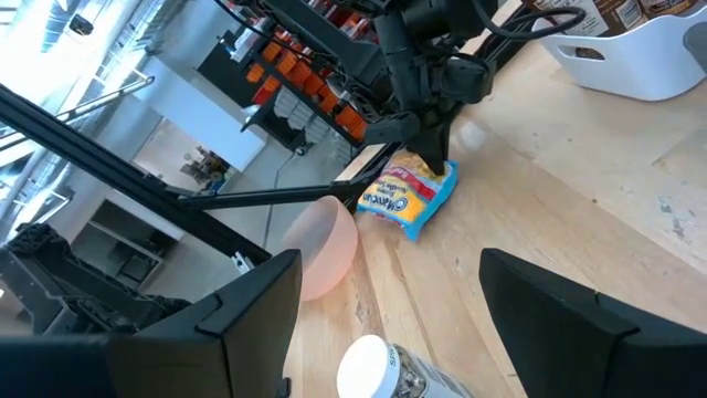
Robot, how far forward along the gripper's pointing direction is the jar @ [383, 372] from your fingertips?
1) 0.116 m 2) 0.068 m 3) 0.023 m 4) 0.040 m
2
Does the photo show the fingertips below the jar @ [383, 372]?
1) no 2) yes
1
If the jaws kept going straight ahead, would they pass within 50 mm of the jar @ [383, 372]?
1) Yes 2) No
2
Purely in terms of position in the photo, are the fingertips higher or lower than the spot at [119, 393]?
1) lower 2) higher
2
